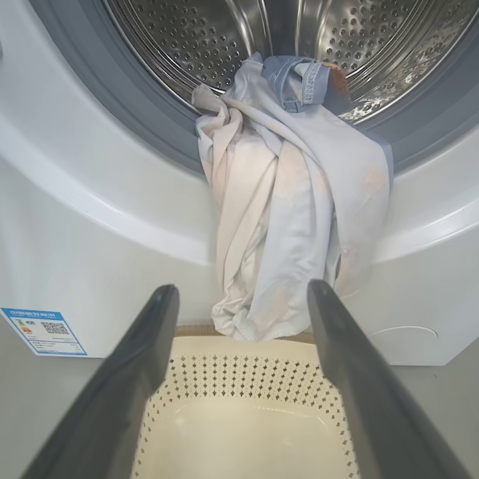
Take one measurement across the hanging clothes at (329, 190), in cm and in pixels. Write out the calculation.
True size ≈ 12.9 cm
Edge pixels: (215, 201), (392, 184)
Apparent size = √((392 - 215)² + (201 - 184)²) = 178 px
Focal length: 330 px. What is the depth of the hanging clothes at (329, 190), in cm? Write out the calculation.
Distance = focal length · true size / apparent size = 330 · 12.9 / 178 = 23.9 cm
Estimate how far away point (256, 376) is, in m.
0.38
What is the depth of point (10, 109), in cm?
20.1
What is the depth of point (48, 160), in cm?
22.4
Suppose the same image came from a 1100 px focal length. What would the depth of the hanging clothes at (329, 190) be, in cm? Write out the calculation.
Distance = focal length · true size / apparent size = 1100 · 12.9 / 178 = 79.7 cm
